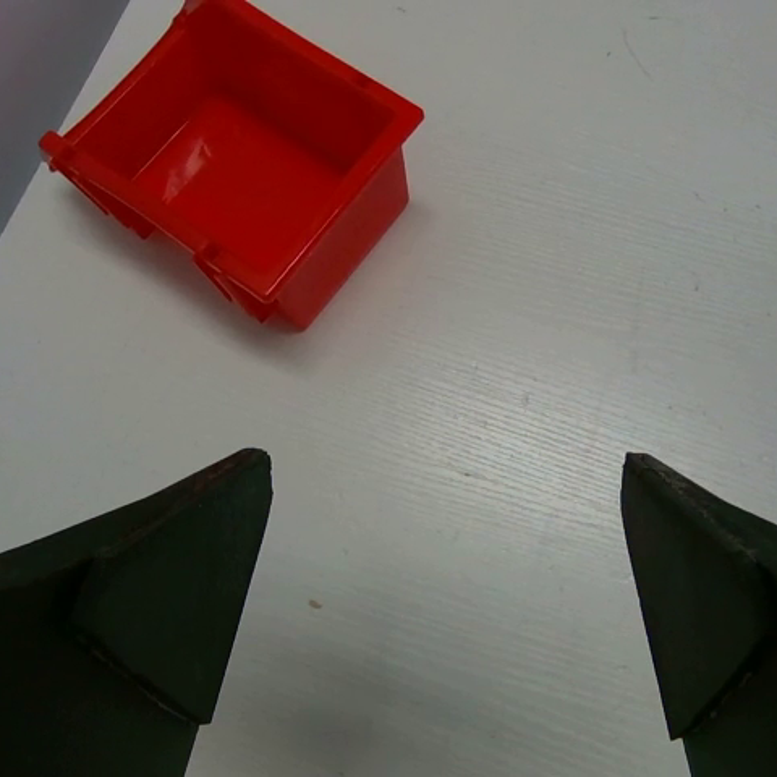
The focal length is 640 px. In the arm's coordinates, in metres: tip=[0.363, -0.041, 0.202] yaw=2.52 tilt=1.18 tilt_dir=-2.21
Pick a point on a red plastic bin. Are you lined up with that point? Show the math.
Red plastic bin: at (242, 144)
Spot straight below the gripper: (437, 532)
Offset right in the image ≈ -0.124 m
Offset up in the image ≈ 0.228 m
Image right, in the arm's axes = (cos(yaw), sin(yaw)) = (cos(2.52), sin(2.52)) = (-0.813, 0.582)
Image up, in the arm's axes = (-sin(yaw), cos(yaw)) = (-0.582, -0.813)
Move = offset right × image right + offset up × image up = -0.124 × (-0.813, 0.582) + 0.228 × (-0.582, -0.813) = (-0.032, -0.258) m
Target = tip + move = (0.363, -0.041) + (-0.032, -0.258) = (0.331, -0.299) m
Distance to move = √((-0.032)² + (-0.258)²) = 0.260 m
Lined up (within 0.02 m)? 0.260 ≥ 0.02, so no
